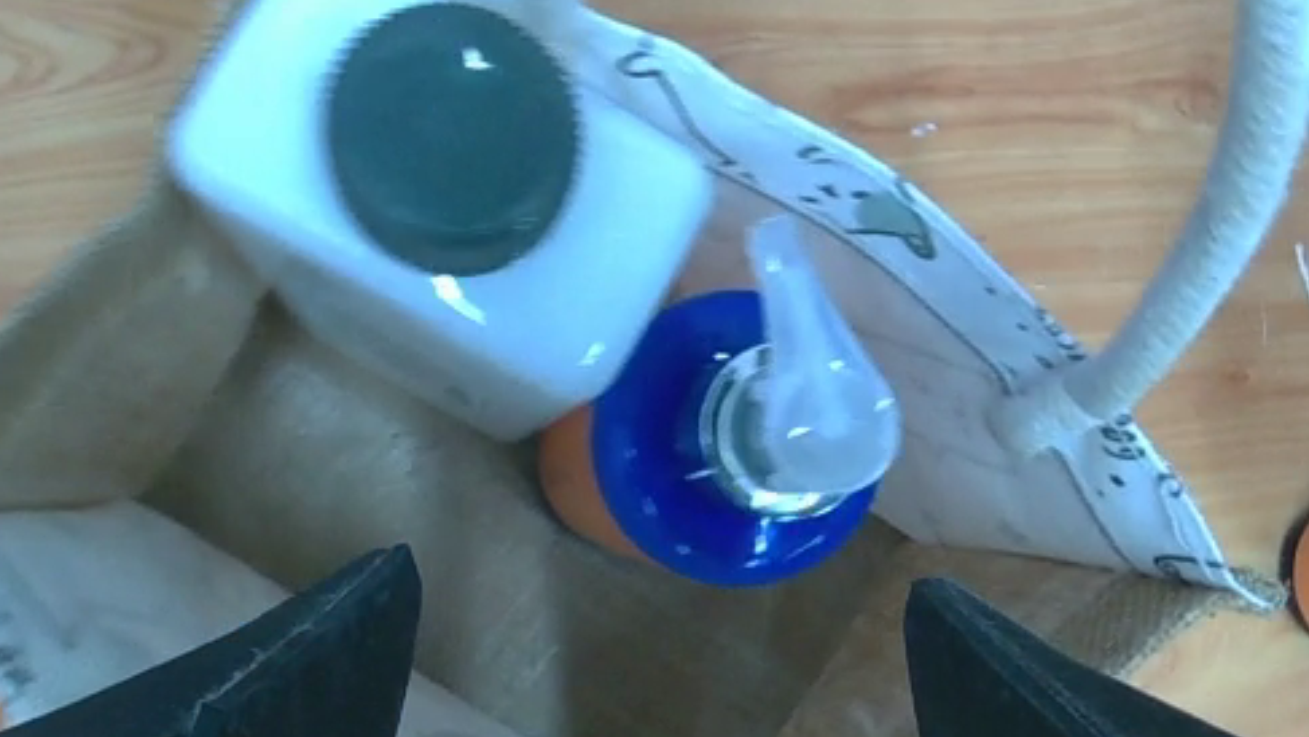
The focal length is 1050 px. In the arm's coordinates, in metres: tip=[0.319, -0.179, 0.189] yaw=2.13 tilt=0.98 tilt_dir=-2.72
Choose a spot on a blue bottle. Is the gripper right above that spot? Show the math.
Blue bottle: pixel (729, 463)
Spot straight below the gripper: (550, 572)
Gap right in the image ~ 0.012 m
Gap up in the image ~ 0.019 m
Image right, in the arm's axes = (cos(yaw), sin(yaw)) = (cos(2.13), sin(2.13)) = (-0.531, 0.848)
Image up, in the arm's axes = (-sin(yaw), cos(yaw)) = (-0.848, -0.531)
Move = gap right * image right + gap up * image up = 0.012 * (-0.531, 0.848) + 0.019 * (-0.848, -0.531) = (-0.022, 0.000) m
Target = tip + move = (0.319, -0.179) + (-0.022, 0.000) = (0.297, -0.179) m
Distance to move = sqrt((-0.022)**2 + 0.000**2) = 0.022 m
Lined up (within 0.02 m)? 0.022 >= 0.02, so no
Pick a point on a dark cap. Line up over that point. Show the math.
Dark cap: pixel (452, 141)
Spot straight below the gripper: (550, 572)
Gap right in the image ~ -0.032 m
Gap up in the image ~ 0.059 m
Image right, in the arm's axes = (cos(yaw), sin(yaw)) = (cos(2.13), sin(2.13)) = (-0.531, 0.848)
Image up, in the arm's axes = (-sin(yaw), cos(yaw)) = (-0.848, -0.531)
Move = gap right * image right + gap up * image up = -0.032 * (-0.531, 0.848) + 0.059 * (-0.848, -0.531) = (-0.033, -0.058) m
Target = tip + move = (0.319, -0.179) + (-0.033, -0.058) = (0.286, -0.237) m
Distance to move = sqrt((-0.033)**2 + (-0.058)**2) = 0.067 m
Lined up before the move (within 0.02 m)? 0.067 >= 0.02, so no
